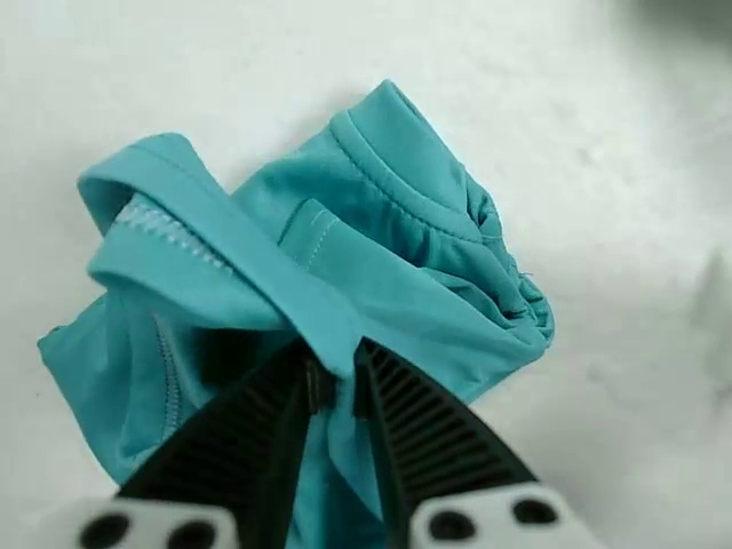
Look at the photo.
Find the real distance, not the image one, between the point at (203, 63) and the point at (463, 253).
[A] 12.3 centimeters [B] 2.7 centimeters [C] 5.7 centimeters
A
Find the real distance, not the image one, between the point at (699, 205) and the point at (658, 458).
[A] 6.8 centimeters [B] 10.2 centimeters
B
Find the real distance, not the image one, between the point at (40, 335) and the point at (480, 151).
[A] 19.3 centimeters [B] 10.5 centimeters
A
Depth to the point at (227, 429), please.
[A] 4.1 centimeters [B] 6.3 centimeters [C] 9.5 centimeters [D] 14.4 centimeters
C
please estimate depth for the point at (40, 335)
[A] 10.9 centimeters [B] 42.2 centimeters [C] 5.6 centimeters [D] 21.5 centimeters
D
